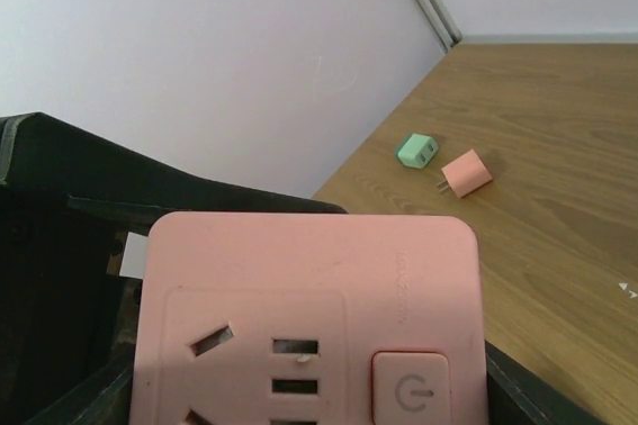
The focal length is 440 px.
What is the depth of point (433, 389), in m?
0.07
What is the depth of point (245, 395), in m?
0.07
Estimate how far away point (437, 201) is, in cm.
52.7
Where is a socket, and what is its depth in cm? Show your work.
Pixel: (309, 346)
Opposite edges: (137, 345), (483, 345)
Size in the image = 483 - 137 = 346 px
Real size: about 5.9 cm
Depth = focal length * real size / size in the image = 440 * 5.9 / 346 = 7.5 cm
